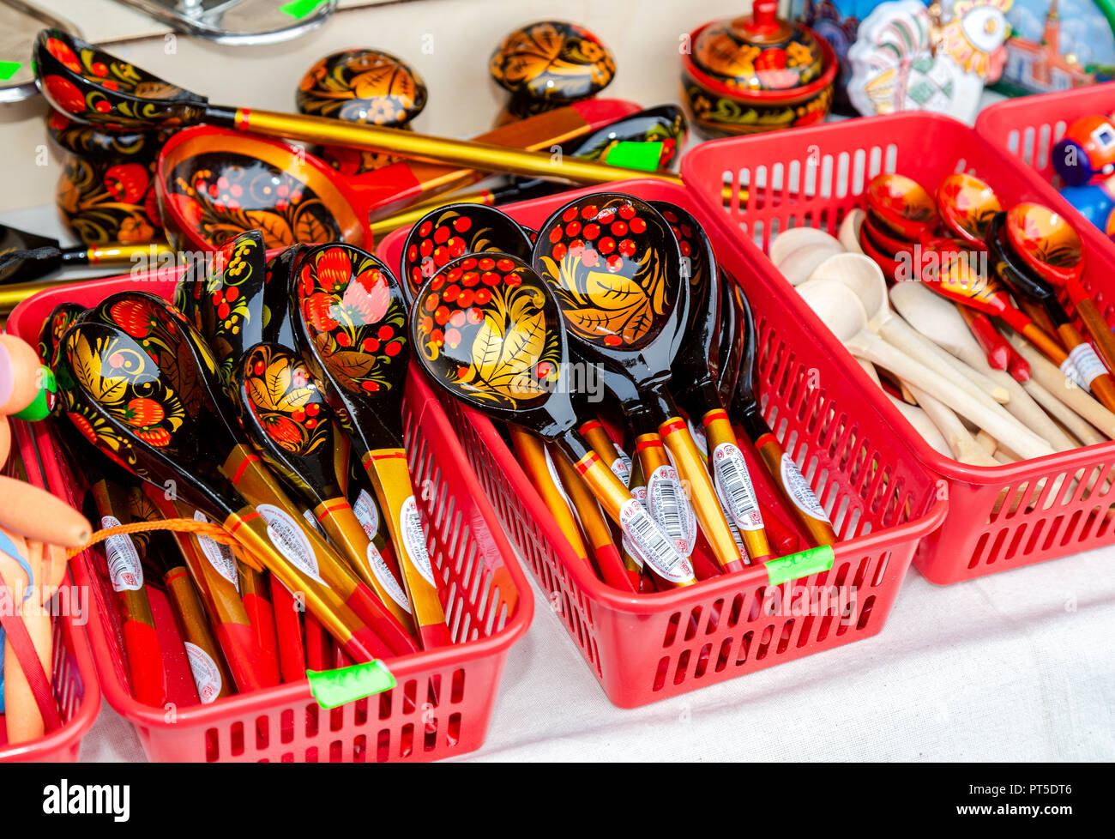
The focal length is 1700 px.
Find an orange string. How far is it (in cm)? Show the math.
Location: (173, 526)
Endpoints: (70, 548), (260, 564)
Apparent size = √((260 − 70)² + (564 − 548)²) = 191 px
Physical size ≈ 7.8 cm
Distance from the camera = focal length × physical size ÷ apparent size = 1700 × 7.8 ÷ 191 = 69.4 cm
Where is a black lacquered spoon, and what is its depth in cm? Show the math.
Location: (367, 395)
Endpoints: (327, 244), (437, 642)
Apparent size = √((437 − 327)² + (642 − 244)²) = 413 px
Physical size ≈ 18.5 cm
Distance from the camera = focal length × physical size ÷ apparent size = 1700 × 18.5 ÷ 413 = 76.2 cm
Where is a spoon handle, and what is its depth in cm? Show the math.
Location: (132, 598)
Endpoints: (103, 479), (154, 705)
Apparent size = √((154 − 103)² + (705 − 479)²) = 232 px
Physical size ≈ 9.5 cm
Distance from the camera = focal length × physical size ÷ apparent size = 1700 × 9.5 ÷ 232 = 69.6 cm
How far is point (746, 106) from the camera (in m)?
0.98
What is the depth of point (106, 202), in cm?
90.1
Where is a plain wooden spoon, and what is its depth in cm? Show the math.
Location: (909, 367)
Endpoints: (799, 286), (1040, 456)
Apparent size = √((1040 − 799)² + (456 − 286)²) = 295 px
Physical size ≈ 14.4 cm
Distance from the camera = focal length × physical size ÷ apparent size = 1700 × 14.4 ÷ 295 = 83.0 cm
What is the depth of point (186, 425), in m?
0.72
